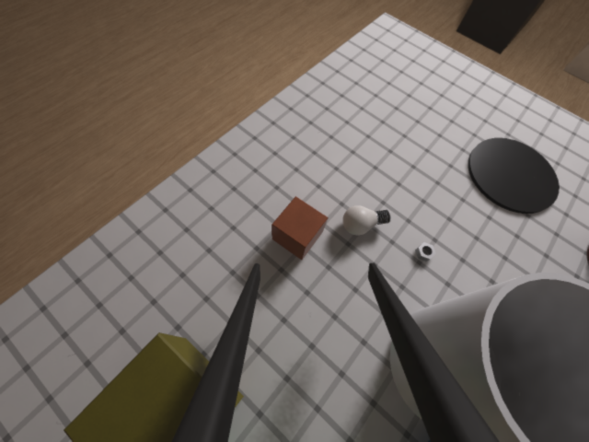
the coaster at (513, 175) depth from viewpoint (centimeters) = 28.1
the block at (298, 227) depth from viewpoint (centimeters) = 21.4
the mug at (520, 355) depth from viewpoint (centimeters) = 18.9
the spot at pixel (422, 296) depth from viewpoint (centimeters) = 22.9
the cube at (144, 396) depth from viewpoint (centimeters) = 14.3
the nut at (428, 249) depth from viewpoint (centimeters) = 24.3
distance to the spot at pixel (57, 238) minus distance to the bulb at (363, 219) (centimeters) = 71.8
